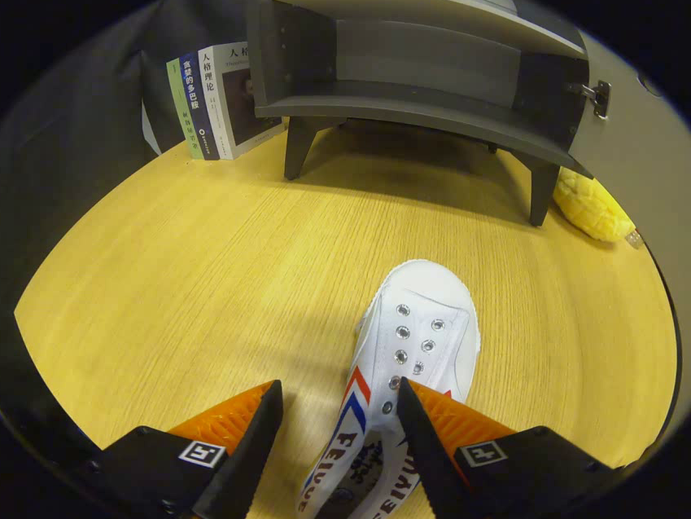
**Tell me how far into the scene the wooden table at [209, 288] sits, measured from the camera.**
~21.4 cm.

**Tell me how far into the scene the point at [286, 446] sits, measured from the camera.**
~13.5 cm.

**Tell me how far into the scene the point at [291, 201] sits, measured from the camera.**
~28.7 cm.

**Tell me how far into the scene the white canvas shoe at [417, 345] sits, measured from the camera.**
~13.9 cm.

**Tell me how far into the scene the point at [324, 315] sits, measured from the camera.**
~19.9 cm.

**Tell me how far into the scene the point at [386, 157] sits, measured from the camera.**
~35.5 cm.

